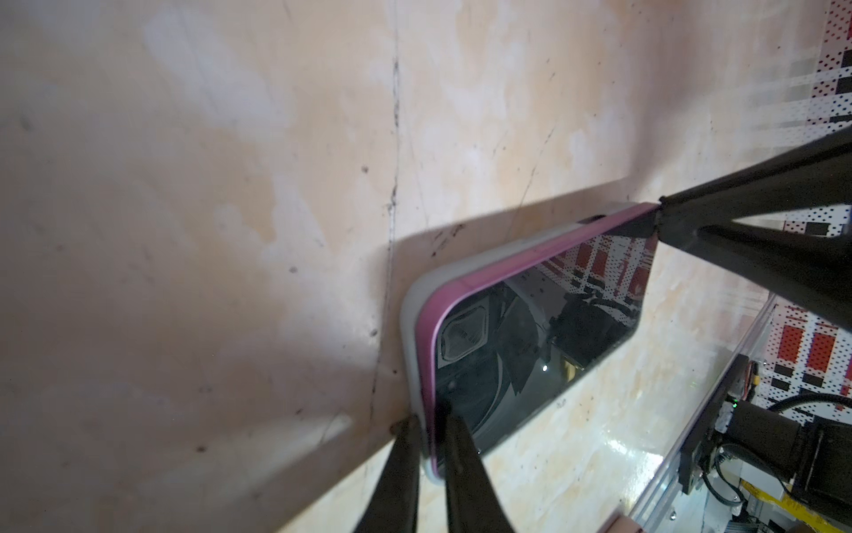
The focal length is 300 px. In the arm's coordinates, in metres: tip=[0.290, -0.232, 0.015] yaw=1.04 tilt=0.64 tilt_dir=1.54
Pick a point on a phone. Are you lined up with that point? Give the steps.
Phone: pixel (516, 317)
Going straight down, the gripper lands at: (430, 437)
Error right in the picture ≈ 0.031 m
Error up in the picture ≈ 0.033 m
Picture right, in the arm's axes = (cos(yaw), sin(yaw)) = (cos(1.04), sin(1.04)) = (0.506, 0.862)
Picture up, in the arm's axes = (-sin(yaw), cos(yaw)) = (-0.862, 0.506)
Move = error right × picture right + error up × picture up = 0.031 × (0.506, 0.862) + 0.033 × (-0.862, 0.506) = (-0.013, 0.043) m
Target = tip + move = (0.290, -0.232) + (-0.013, 0.043) = (0.277, -0.189) m
Length of the move = √((-0.013)² + 0.043²) = 0.045 m
Lined up (within 0.02 m)? 0.045 ≥ 0.02, so no
